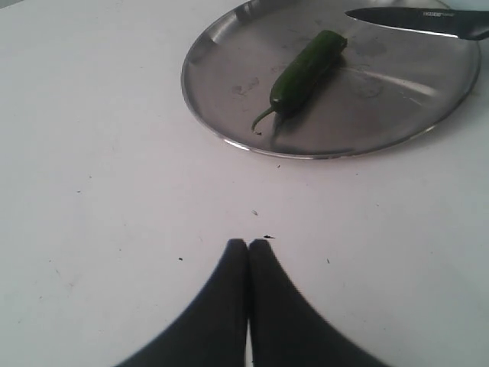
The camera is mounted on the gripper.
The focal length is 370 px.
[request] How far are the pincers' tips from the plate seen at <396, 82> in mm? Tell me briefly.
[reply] 268 mm.
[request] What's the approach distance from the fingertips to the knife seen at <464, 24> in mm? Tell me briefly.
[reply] Approximately 255 mm.
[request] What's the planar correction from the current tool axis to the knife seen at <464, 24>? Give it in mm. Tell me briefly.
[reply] Move 192 mm right and 71 mm up.
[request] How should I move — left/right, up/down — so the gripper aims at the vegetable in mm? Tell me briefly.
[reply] It needs 40 mm right and 22 mm up.
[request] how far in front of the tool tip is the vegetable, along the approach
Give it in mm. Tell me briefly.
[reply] About 218 mm.
